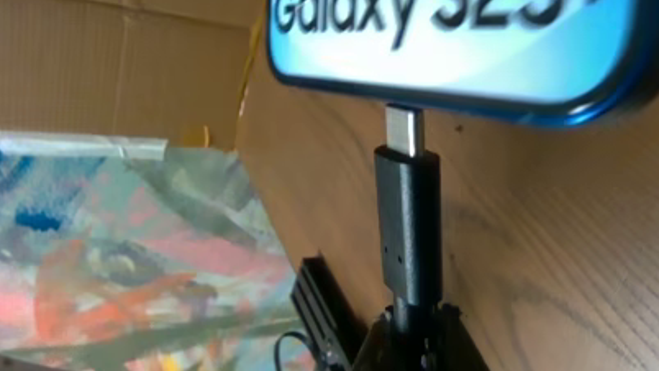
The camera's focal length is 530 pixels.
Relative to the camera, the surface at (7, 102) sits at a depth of 0.77 meters.
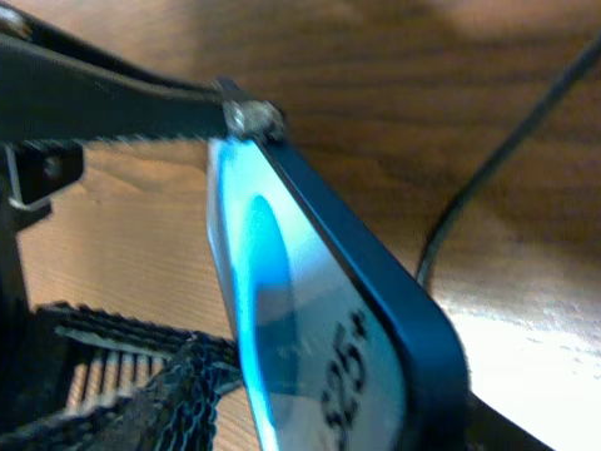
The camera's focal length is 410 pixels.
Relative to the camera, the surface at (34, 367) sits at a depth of 0.12 meters.
